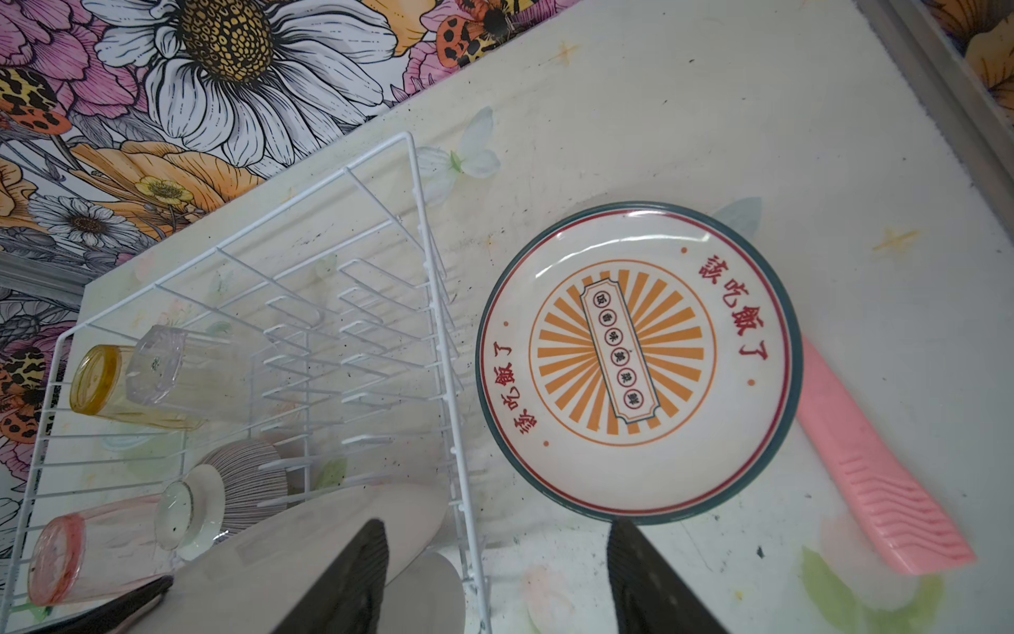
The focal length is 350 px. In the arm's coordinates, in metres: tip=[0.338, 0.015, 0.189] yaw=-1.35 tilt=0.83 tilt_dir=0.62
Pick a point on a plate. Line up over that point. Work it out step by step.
Plate: pixel (639, 353)
Spot straight below the gripper: (584, 483)
Error right in the image ≈ 0.041 m
Error up in the image ≈ 0.077 m
Image right, in the arm's axes = (cos(yaw), sin(yaw)) = (cos(-1.35), sin(-1.35)) = (0.219, -0.976)
Image up, in the arm's axes = (-sin(yaw), cos(yaw)) = (0.976, 0.219)
Move = error right × image right + error up × image up = 0.041 × (0.219, -0.976) + 0.077 × (0.976, 0.219) = (0.084, -0.023) m
Target = tip + move = (0.338, 0.015) + (0.084, -0.023) = (0.422, -0.008) m
Length of the move = √(0.084² + (-0.023)²) = 0.087 m
Lined up before the move (within 0.02 m)? 0.087 ≥ 0.02, so no
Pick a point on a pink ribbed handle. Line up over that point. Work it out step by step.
Pink ribbed handle: pixel (910, 529)
Spot straight below the gripper: (584, 483)
Error right in the image ≈ 0.159 m
Error up in the image ≈ -0.017 m
Image right, in the arm's axes = (cos(yaw), sin(yaw)) = (cos(-1.35), sin(-1.35)) = (0.219, -0.976)
Image up, in the arm's axes = (-sin(yaw), cos(yaw)) = (0.976, 0.219)
Move = error right × image right + error up × image up = 0.159 × (0.219, -0.976) + (-0.017) × (0.976, 0.219) = (0.018, -0.159) m
Target = tip + move = (0.338, 0.015) + (0.018, -0.159) = (0.356, -0.144) m
Length of the move = √(0.018² + (-0.159)²) = 0.160 m
Lined up before the move (within 0.02 m)? 0.160 ≥ 0.02, so no
